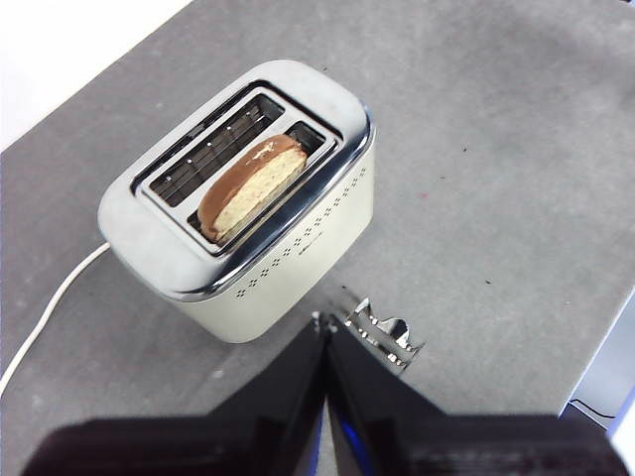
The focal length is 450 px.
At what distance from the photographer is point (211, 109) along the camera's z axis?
0.435m

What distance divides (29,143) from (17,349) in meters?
0.317

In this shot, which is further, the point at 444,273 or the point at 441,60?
the point at 441,60

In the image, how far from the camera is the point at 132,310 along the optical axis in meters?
0.549

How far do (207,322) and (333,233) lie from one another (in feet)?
0.494

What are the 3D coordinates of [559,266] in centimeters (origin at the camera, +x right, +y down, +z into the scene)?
(27.1, 3.2, 52.4)

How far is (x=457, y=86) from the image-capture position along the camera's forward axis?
25.58 inches

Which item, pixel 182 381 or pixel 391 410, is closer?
pixel 391 410

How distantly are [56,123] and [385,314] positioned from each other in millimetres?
572

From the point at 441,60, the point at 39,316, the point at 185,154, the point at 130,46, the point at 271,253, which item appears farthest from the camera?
the point at 130,46

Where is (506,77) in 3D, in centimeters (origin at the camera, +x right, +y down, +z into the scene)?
(26.0, -23.0, 64.7)

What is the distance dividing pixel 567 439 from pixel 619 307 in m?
0.537

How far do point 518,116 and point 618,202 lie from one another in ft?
0.552

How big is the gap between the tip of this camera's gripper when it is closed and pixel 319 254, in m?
0.334

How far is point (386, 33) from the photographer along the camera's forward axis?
0.708 meters

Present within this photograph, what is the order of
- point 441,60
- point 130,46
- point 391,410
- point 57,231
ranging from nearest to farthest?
point 391,410, point 57,231, point 441,60, point 130,46

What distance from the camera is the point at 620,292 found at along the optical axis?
505 mm

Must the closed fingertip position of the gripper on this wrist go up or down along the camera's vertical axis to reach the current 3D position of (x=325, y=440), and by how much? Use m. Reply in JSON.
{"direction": "down", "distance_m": 0.182}

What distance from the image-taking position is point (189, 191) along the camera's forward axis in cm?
42.6

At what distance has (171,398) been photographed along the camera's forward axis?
1.642 feet

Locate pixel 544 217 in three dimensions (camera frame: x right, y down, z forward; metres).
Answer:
(0.267, -0.025, 0.551)

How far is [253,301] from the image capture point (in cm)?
42.0

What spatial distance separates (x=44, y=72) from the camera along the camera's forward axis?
0.657 m

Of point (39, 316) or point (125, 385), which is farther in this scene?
point (39, 316)

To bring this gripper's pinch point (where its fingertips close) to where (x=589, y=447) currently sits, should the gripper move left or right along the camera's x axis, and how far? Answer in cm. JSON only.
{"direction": "right", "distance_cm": 3.1}

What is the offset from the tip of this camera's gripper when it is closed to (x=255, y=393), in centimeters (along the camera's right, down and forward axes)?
(-1.3, 0.3, -4.6)

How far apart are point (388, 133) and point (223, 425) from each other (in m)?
0.603
